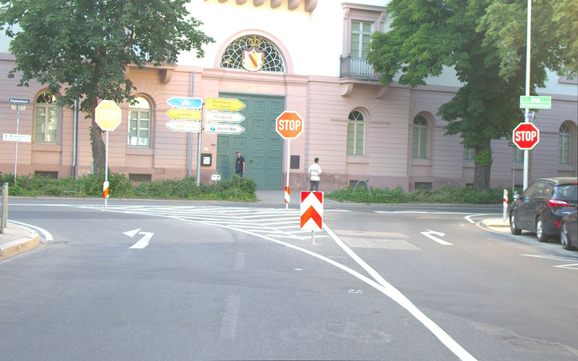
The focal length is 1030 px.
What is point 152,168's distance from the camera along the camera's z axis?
4593 centimetres

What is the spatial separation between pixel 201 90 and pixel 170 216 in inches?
764

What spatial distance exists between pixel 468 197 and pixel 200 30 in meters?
14.4

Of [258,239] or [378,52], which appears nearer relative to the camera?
[258,239]

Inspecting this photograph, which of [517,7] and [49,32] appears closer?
[517,7]

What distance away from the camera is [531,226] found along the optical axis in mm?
26062

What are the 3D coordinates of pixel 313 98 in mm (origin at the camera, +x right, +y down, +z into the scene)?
(1290, -3739, 49565)

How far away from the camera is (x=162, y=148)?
46386mm

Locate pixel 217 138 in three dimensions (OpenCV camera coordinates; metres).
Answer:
(-3.20, -1.75, 47.73)

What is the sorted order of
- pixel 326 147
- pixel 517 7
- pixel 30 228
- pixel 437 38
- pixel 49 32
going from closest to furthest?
pixel 30 228 → pixel 517 7 → pixel 49 32 → pixel 437 38 → pixel 326 147

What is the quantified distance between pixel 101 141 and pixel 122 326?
36077mm

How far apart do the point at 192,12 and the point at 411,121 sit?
51.1 ft

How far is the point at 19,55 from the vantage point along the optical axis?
4407 cm

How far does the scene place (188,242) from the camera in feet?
66.8

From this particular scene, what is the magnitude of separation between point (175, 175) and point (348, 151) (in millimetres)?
8832

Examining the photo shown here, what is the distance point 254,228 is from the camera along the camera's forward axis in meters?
24.3

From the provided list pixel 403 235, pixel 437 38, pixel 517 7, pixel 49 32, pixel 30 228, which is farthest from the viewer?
pixel 437 38

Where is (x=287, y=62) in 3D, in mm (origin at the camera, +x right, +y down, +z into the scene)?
(2, -5606, 50866)

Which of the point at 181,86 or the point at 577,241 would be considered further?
the point at 181,86

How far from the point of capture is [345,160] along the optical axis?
49.9 metres

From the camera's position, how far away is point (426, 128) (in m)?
52.9

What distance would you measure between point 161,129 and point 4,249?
98.5 ft

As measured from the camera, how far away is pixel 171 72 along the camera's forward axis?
4625cm
